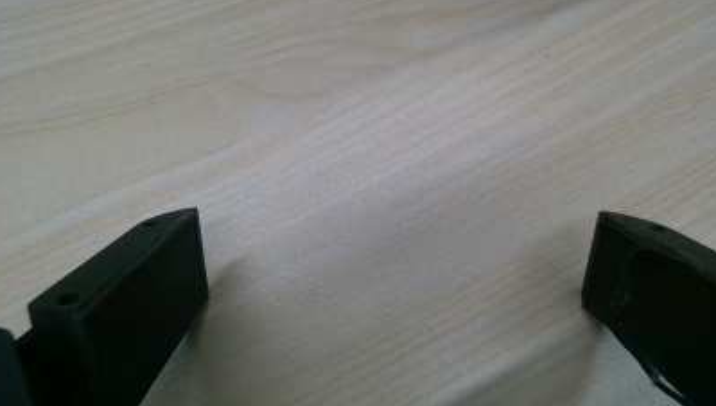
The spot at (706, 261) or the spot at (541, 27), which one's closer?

the spot at (706, 261)

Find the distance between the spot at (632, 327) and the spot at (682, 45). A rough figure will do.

117 mm

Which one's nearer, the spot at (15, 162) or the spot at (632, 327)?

the spot at (632, 327)

